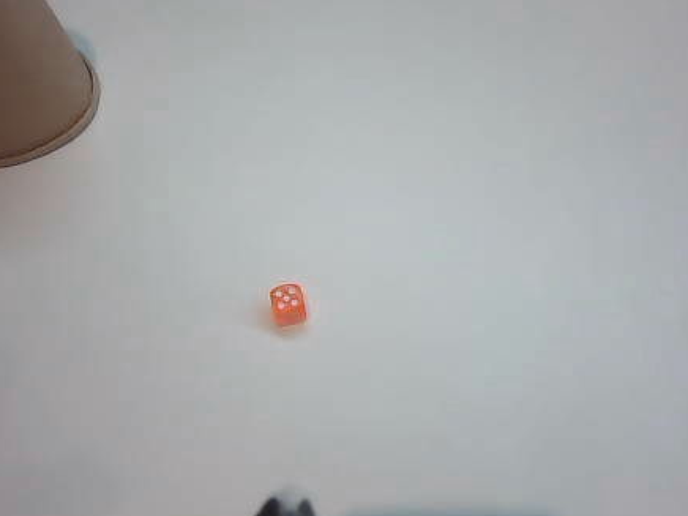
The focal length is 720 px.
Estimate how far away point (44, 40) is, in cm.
29.0
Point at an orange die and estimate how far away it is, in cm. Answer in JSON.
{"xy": [287, 295], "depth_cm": 26.5}
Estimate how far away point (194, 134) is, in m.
0.32
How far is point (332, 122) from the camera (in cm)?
32.1
